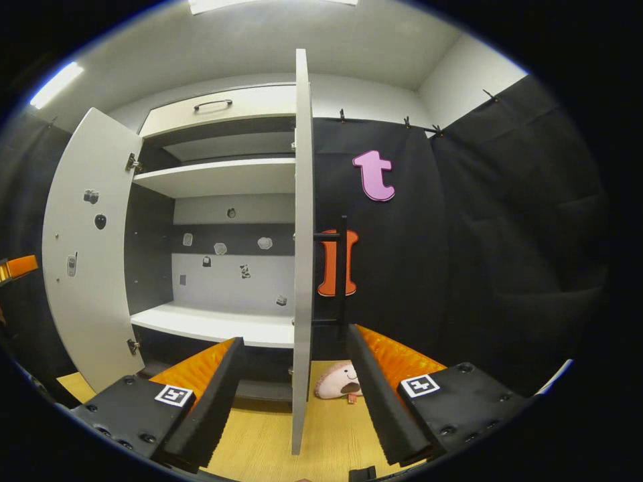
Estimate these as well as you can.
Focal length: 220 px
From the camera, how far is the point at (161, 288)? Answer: 23.8 in.
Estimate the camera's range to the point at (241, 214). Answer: 29.3 in.
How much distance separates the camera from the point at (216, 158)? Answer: 28.0 in.
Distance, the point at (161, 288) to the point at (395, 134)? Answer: 53.7 in.
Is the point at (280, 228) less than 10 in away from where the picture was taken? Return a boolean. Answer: False
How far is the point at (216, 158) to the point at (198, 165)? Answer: 13.6 in.
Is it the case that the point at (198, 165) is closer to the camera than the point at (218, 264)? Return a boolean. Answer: True
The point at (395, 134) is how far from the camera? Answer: 39.0 in.
